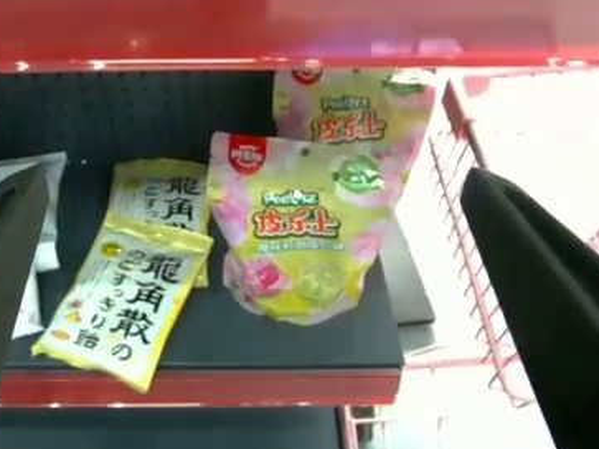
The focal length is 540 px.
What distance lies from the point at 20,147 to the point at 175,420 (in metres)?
0.517

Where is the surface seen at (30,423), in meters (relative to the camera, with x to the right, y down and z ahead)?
(-0.453, 0.339, 0.875)

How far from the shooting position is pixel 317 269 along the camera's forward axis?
0.551 m

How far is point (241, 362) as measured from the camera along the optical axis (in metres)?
0.569

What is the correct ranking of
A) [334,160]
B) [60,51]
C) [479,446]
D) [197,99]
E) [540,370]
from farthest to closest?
[479,446] > [197,99] > [334,160] > [60,51] > [540,370]

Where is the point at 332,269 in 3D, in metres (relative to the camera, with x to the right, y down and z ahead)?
(0.030, 0.045, 0.551)

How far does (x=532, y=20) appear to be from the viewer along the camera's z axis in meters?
0.260

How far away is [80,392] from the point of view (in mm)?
541

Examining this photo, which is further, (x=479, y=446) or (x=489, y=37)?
(x=479, y=446)

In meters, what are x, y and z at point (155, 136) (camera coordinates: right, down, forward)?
(-0.185, -0.114, 0.684)

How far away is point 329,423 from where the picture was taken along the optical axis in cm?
93.9

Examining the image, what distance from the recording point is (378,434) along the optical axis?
992 millimetres

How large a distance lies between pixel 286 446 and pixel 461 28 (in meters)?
0.796

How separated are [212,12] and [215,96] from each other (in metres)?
0.423

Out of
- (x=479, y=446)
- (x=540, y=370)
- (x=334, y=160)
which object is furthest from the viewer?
(x=479, y=446)

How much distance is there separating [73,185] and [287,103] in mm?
308

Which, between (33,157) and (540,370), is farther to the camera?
(33,157)

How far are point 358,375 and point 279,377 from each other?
0.082 m

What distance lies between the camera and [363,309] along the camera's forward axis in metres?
0.622

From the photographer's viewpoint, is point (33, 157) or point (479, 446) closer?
point (33, 157)

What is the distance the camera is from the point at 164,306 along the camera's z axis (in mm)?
567

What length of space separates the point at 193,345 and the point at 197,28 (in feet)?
1.323

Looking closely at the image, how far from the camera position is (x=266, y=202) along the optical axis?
51.1 cm
